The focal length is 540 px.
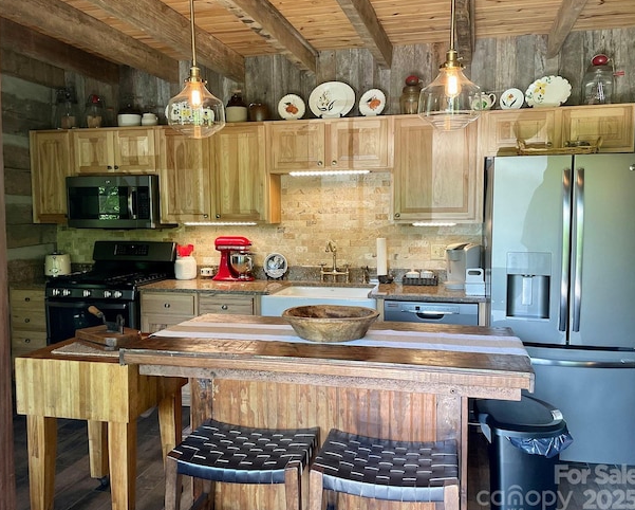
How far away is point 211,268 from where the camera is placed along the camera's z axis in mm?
4646

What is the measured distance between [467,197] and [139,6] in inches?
95.6

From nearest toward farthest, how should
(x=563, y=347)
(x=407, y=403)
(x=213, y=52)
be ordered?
(x=407, y=403)
(x=563, y=347)
(x=213, y=52)

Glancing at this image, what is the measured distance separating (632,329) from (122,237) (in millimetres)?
4026

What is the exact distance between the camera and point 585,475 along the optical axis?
123 inches

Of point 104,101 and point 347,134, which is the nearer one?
point 347,134

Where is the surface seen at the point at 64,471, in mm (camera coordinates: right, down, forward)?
(-1440, 1233, 3124)

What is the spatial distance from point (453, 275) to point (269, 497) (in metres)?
2.15

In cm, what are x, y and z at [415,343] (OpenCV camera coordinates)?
(40, 36, 223)

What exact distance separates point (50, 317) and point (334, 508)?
303cm

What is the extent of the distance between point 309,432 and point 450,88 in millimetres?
1533

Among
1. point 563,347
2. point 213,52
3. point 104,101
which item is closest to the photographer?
point 563,347

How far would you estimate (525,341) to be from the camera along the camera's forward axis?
10.8 feet

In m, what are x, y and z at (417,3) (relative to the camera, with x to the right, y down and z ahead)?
(0.63, -1.57, 3.39)

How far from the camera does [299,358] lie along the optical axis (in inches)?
78.8

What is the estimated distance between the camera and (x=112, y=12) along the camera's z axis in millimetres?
2957

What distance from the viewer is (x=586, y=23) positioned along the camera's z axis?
3765 millimetres

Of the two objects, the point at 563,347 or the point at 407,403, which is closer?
the point at 407,403

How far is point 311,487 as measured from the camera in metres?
1.84

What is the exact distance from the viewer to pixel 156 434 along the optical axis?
3.64m

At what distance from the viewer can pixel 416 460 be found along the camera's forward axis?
6.25 ft

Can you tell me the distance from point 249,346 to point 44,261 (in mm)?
3491
